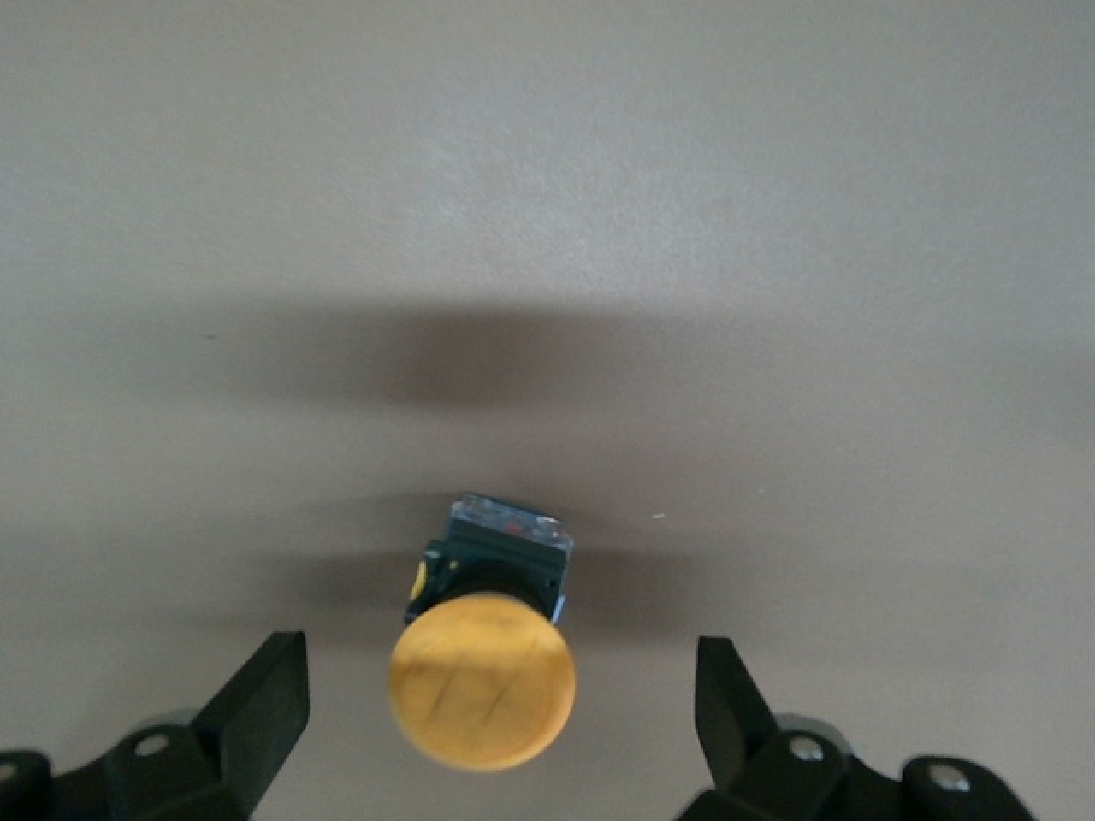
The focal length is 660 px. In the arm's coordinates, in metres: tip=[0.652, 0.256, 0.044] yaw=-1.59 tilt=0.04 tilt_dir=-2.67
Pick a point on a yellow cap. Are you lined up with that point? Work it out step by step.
Yellow cap: at (481, 674)
Going straight down, the gripper lands at: (508, 654)
Gap right in the image ≈ -0.004 m
Gap up in the image ≈ 0.012 m, after correcting for the viewing angle (in raw pixels, the point is below the landing spot)
Image right, in the arm's axes = (cos(yaw), sin(yaw)) = (cos(-1.59), sin(-1.59)) = (-0.019, -1.000)
Image up, in the arm's axes = (-sin(yaw), cos(yaw)) = (1.000, -0.019)
Move = gap right × image right + gap up × image up = -0.004 × (-0.019, -1.000) + 0.012 × (1.000, -0.019) = (0.012, 0.004) m
New position = tip + move = (0.652, 0.256) + (0.012, 0.004) = (0.664, 0.260) m
Distance to move = √(0.012² + 0.004²) = 0.013 m
Lined up (within 0.02 m)? 0.013 < 0.02, so yes
